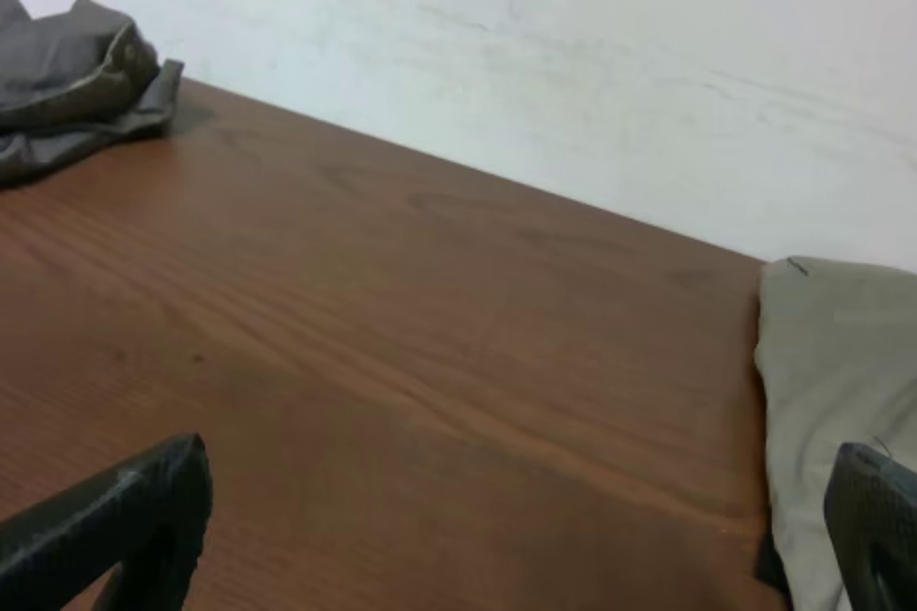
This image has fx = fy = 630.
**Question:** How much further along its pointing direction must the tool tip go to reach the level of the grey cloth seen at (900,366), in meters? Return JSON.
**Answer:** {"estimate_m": 0.263}

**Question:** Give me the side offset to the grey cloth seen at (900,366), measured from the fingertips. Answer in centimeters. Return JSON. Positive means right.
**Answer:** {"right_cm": 24.2}

